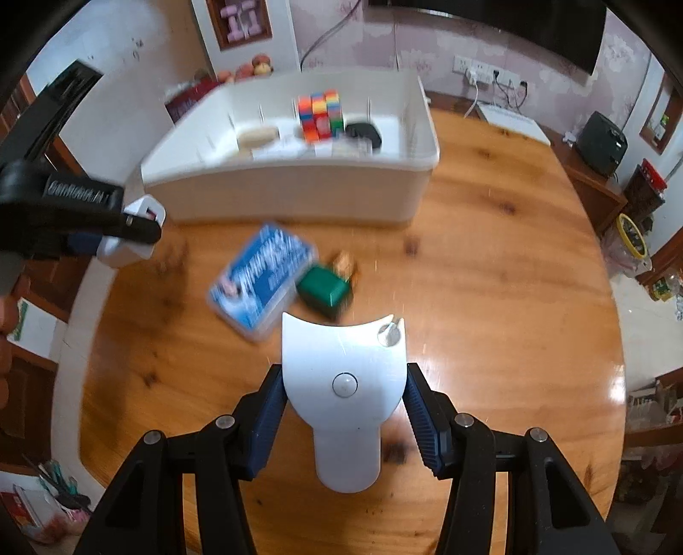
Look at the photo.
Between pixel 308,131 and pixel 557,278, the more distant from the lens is pixel 308,131.
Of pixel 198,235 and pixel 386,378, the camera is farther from pixel 198,235.
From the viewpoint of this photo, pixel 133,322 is 0.215m away.
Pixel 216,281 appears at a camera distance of 0.226m.
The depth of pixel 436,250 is 0.226m.
